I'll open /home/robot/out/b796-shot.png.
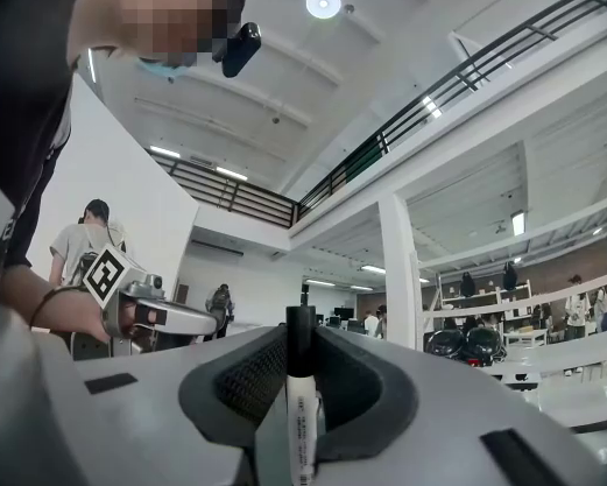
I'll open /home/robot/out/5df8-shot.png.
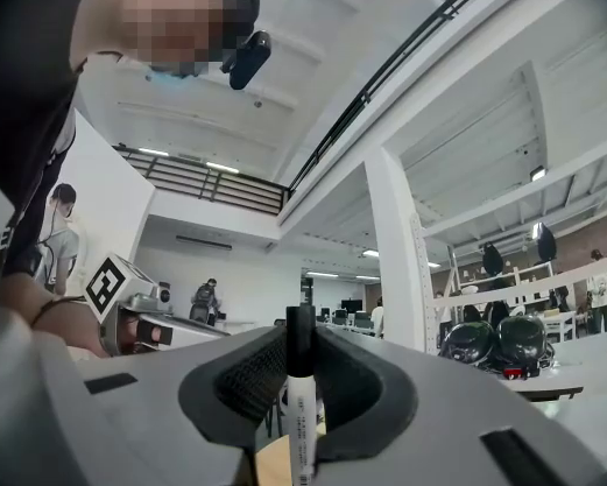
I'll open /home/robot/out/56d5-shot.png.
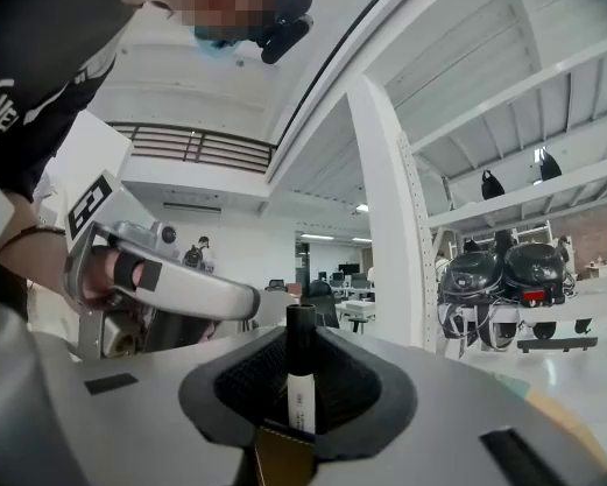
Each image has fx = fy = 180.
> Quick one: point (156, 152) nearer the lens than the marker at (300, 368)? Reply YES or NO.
NO
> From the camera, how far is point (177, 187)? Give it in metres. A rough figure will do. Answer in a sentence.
Measured from the camera, point (177, 187) is 2.5 metres away.
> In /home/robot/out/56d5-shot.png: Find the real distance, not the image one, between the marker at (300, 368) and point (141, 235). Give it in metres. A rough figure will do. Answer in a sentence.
The marker at (300, 368) and point (141, 235) sit about 0.2 metres from each other.
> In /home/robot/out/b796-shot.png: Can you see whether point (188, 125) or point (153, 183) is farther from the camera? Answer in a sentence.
Of point (188, 125) and point (153, 183), the more remote from the camera is point (188, 125).
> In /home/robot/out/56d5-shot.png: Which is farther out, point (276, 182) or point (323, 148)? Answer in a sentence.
As for point (276, 182) and point (323, 148), the farther away is point (276, 182).
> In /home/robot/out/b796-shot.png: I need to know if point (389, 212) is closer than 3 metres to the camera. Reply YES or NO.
YES
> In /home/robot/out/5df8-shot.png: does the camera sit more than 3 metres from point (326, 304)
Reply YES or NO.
YES
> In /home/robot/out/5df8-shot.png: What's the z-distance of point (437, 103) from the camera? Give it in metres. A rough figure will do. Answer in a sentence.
The estimated depth of point (437, 103) from the camera is 0.8 metres.
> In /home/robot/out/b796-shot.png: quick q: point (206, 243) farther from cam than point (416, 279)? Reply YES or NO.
YES
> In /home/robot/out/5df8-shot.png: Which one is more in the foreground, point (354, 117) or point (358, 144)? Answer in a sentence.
For point (354, 117) versus point (358, 144), closer to the camera is point (358, 144).
